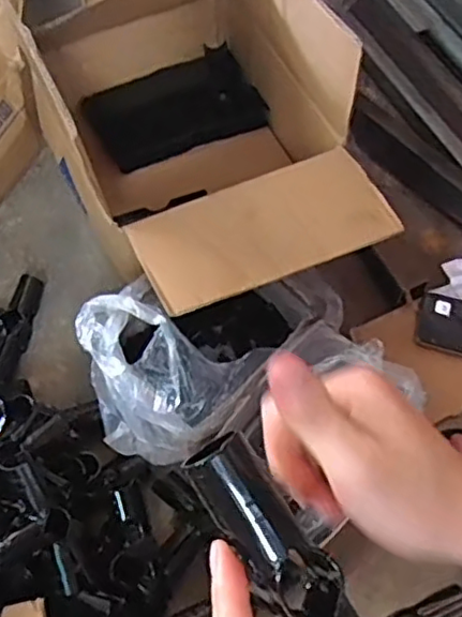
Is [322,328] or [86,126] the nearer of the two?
[322,328]

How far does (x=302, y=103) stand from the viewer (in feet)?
2.780

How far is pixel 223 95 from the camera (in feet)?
3.198

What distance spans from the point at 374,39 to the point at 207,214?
0.487 metres

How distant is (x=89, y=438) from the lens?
71.0 centimetres

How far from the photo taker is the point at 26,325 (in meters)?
0.811

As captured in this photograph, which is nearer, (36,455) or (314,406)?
(314,406)

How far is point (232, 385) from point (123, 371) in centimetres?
10.9

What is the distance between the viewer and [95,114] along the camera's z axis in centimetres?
96.1

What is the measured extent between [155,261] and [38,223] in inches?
11.74

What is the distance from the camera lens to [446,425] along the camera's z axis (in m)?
0.755

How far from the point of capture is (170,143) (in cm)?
95.8

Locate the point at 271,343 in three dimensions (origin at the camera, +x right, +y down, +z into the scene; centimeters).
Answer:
(4.9, 4.3, 81.8)

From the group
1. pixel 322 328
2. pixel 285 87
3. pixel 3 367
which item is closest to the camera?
pixel 322 328

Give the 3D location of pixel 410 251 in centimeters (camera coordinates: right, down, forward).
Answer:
(22.3, -7.1, 85.7)

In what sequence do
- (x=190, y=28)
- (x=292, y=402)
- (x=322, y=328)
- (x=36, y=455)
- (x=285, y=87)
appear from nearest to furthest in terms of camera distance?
1. (x=292, y=402)
2. (x=36, y=455)
3. (x=322, y=328)
4. (x=285, y=87)
5. (x=190, y=28)

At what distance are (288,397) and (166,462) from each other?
430 millimetres

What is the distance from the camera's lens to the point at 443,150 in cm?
93.5

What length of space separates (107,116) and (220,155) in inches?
6.86

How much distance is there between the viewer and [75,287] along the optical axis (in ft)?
2.788

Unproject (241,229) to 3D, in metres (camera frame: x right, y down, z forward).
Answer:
(0.011, -0.082, 0.714)

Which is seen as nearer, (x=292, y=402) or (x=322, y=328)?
(x=292, y=402)

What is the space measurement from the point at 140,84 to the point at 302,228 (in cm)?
42.0
